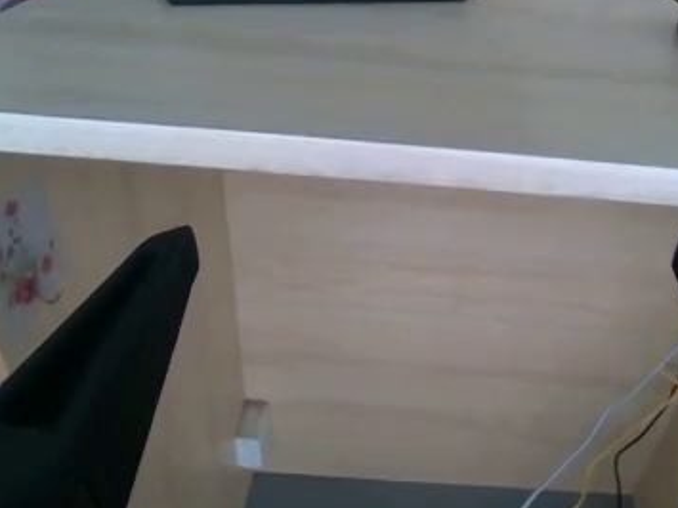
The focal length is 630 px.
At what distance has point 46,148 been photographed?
0.910ft

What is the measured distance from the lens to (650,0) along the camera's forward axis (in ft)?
1.477

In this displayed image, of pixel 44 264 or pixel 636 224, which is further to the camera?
pixel 636 224

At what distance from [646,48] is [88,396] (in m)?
0.389

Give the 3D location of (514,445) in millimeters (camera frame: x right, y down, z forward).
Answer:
(301, 329, 1034)

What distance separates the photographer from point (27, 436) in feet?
0.264

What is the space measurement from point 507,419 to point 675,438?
0.863 feet

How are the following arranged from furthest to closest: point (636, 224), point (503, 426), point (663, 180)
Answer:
1. point (503, 426)
2. point (636, 224)
3. point (663, 180)

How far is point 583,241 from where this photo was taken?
0.767m

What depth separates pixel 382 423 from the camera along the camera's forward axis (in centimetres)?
101.9

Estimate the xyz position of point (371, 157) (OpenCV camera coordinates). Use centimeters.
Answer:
(1.4, -4.0, 26.0)

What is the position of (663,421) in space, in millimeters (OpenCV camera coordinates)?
(519, 267, 944)

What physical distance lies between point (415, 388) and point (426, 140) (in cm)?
74.9

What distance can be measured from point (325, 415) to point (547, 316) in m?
0.397

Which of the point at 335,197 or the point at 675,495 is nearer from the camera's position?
the point at 335,197

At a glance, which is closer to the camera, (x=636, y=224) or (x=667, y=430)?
(x=636, y=224)

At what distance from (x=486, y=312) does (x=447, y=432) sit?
0.916ft

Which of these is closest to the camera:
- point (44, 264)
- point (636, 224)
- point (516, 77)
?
point (516, 77)

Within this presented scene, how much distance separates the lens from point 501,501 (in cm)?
105.7

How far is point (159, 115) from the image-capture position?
0.906 ft

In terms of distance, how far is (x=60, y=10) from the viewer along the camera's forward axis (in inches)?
15.47

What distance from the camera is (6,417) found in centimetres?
8.4

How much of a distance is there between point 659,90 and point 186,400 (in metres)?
0.574
